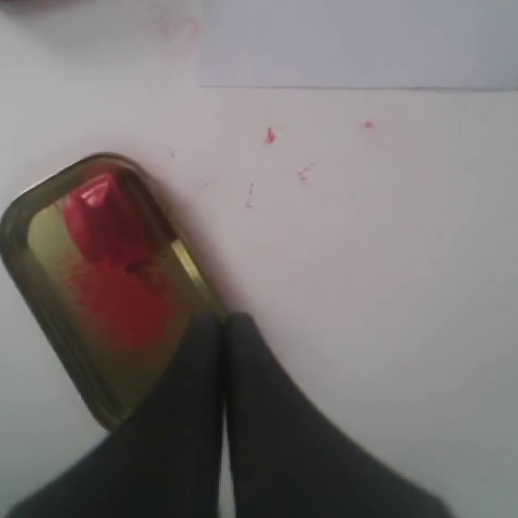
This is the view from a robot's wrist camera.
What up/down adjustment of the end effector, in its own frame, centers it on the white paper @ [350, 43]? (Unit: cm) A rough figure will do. Move the gripper 7 cm up.
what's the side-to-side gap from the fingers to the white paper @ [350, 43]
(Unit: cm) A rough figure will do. Looks like 6 cm to the right.
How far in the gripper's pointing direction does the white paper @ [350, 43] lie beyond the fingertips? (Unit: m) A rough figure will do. Estimated 0.16 m.
